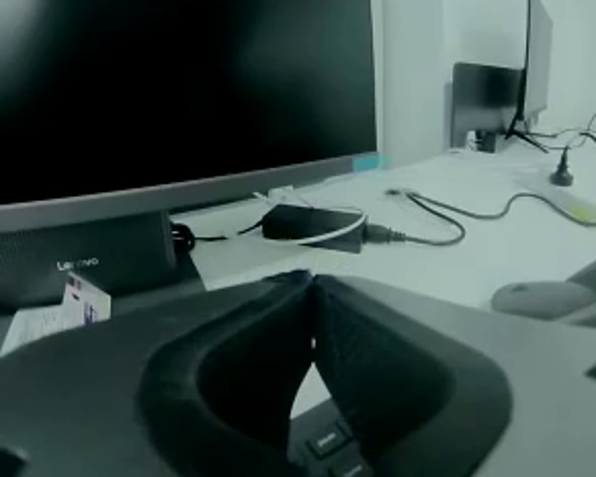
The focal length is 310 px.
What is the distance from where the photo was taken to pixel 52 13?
11.6cm

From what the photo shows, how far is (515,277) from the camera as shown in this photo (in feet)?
0.961

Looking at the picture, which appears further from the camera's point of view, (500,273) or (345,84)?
(500,273)

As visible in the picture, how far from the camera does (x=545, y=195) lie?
1.453 ft

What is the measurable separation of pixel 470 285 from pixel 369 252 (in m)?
0.116

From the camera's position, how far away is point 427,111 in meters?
0.783

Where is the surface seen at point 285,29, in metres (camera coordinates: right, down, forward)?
(-0.010, -0.150, 0.189)

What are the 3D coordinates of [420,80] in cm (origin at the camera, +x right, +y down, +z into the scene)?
(35.9, -43.4, 76.1)

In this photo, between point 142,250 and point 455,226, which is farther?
point 455,226

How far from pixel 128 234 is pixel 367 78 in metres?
0.254

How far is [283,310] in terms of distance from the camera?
0.326ft

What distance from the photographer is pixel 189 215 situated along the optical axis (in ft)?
1.493

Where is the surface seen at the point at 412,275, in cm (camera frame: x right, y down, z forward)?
(11.7, 4.2, 32.0)

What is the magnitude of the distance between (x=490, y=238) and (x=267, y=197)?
1.077 ft

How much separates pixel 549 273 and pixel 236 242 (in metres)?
0.361

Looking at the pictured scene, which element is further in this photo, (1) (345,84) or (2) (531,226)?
(2) (531,226)

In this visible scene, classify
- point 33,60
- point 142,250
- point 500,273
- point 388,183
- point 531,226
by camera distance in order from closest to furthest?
point 33,60, point 142,250, point 500,273, point 531,226, point 388,183

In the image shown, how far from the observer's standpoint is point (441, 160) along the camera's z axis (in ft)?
2.372

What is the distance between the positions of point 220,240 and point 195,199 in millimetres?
197

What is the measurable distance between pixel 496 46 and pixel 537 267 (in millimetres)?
1013

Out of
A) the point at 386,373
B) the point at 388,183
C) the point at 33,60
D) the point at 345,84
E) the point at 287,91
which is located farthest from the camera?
the point at 388,183

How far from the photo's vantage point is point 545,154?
2.366ft

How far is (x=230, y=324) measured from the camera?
0.271 ft
